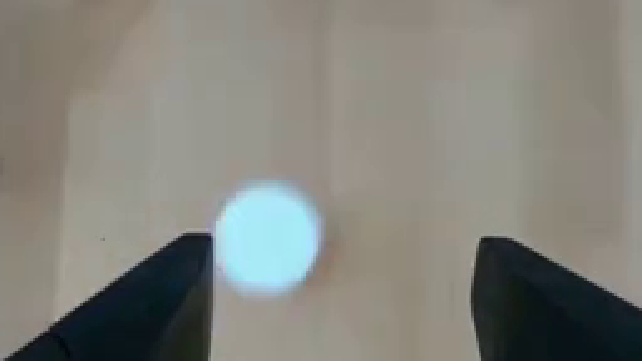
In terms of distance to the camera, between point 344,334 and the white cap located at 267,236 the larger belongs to point 344,334.
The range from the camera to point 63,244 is 0.419m.
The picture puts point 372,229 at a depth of 0.401m.
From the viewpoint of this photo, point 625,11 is 0.400m away.
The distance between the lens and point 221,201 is 0.412m.
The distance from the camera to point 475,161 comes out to 0.399m.
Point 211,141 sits 0.417m from the camera.
